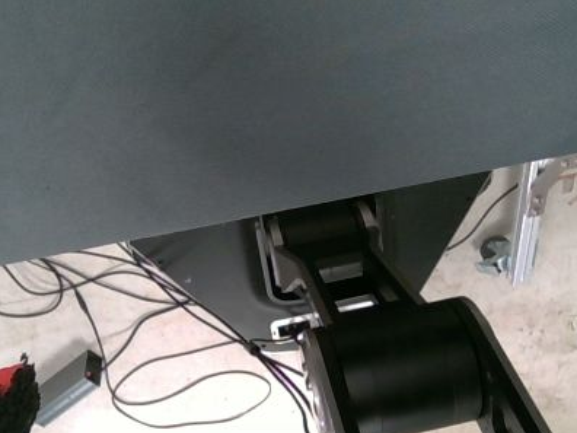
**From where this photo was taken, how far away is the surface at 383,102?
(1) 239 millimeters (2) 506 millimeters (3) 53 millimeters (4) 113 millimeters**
(1)

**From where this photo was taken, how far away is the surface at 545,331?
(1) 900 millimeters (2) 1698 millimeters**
(2)

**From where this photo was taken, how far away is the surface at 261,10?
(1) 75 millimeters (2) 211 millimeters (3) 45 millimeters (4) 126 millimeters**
(2)

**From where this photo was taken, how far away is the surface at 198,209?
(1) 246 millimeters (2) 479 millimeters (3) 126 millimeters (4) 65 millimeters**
(1)

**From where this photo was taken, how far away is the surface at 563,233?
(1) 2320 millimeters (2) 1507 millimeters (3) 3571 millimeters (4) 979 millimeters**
(2)

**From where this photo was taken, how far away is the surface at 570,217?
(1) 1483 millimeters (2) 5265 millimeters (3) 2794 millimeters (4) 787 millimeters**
(1)

